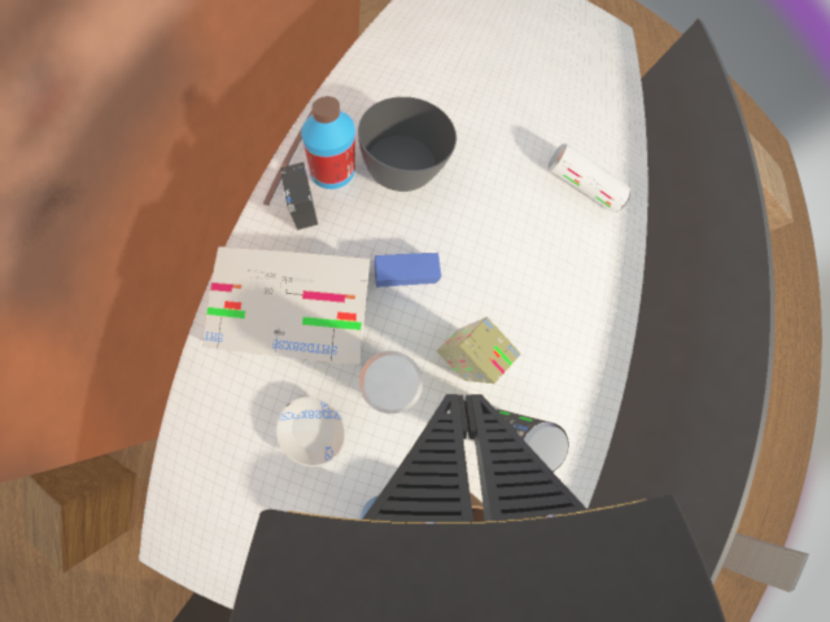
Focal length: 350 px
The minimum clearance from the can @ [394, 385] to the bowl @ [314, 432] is 3.7 centimetres.
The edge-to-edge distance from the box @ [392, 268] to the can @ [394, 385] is 8.4 centimetres.
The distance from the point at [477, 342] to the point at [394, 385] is 9.5 centimetres.
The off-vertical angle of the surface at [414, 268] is 90°.
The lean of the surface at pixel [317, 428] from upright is 90°.
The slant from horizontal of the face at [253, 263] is 0°.
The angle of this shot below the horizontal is 77°.
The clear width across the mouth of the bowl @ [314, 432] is 7.8 centimetres.
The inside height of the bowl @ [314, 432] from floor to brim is 1.9 centimetres.
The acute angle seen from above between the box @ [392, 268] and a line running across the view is 6°.
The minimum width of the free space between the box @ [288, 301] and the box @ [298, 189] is 4.3 centimetres.
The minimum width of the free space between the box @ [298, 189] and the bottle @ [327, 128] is 1.1 centimetres.
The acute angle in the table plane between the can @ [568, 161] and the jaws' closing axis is 24°.
